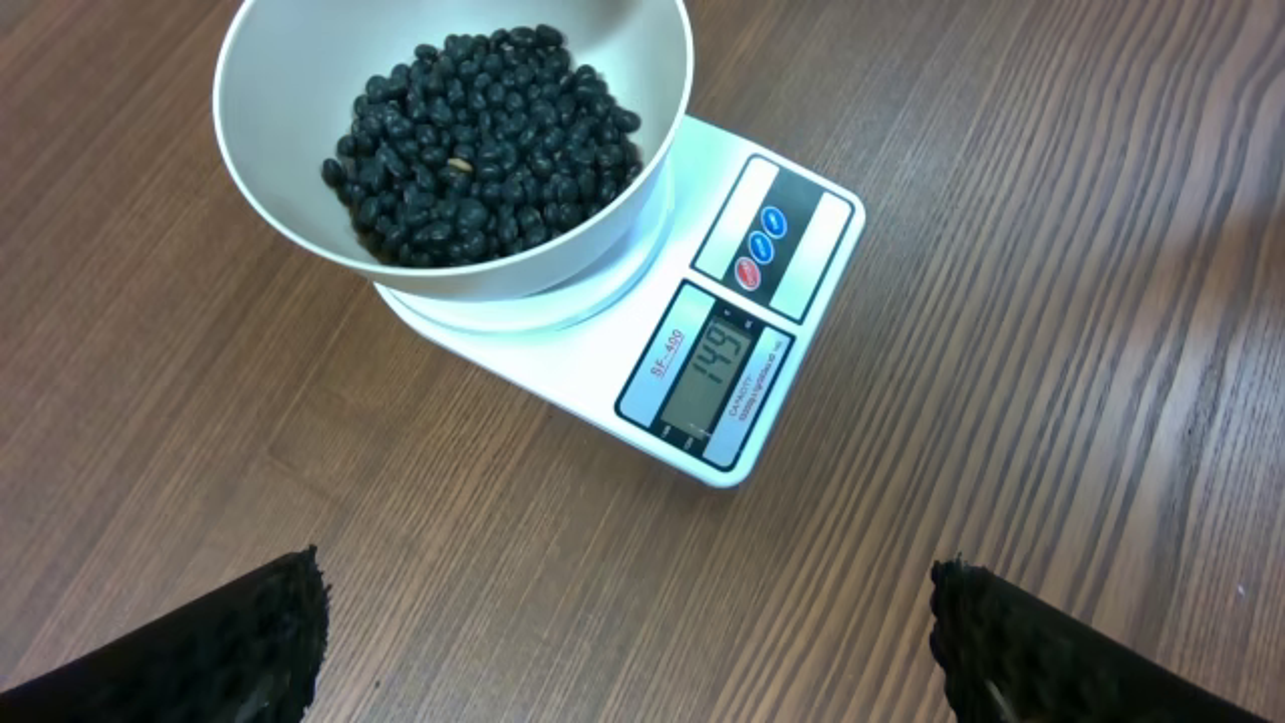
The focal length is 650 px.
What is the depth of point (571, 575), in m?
0.27
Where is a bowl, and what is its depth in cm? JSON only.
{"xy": [306, 47], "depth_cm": 25.7}
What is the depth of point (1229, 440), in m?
0.29
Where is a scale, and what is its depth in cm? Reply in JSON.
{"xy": [657, 344], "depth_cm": 27.9}
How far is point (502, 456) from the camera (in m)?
0.29
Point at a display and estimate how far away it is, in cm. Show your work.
Location: (711, 368)
Opposite edges: (682, 429), (733, 327)
Apparent size = √((733 - 682)² + (429 - 327)²) = 114 px
Physical size ≈ 5.0 cm
Depth = focal length · physical size / apparent size = 650 · 5.0 / 114 = 28.5 cm
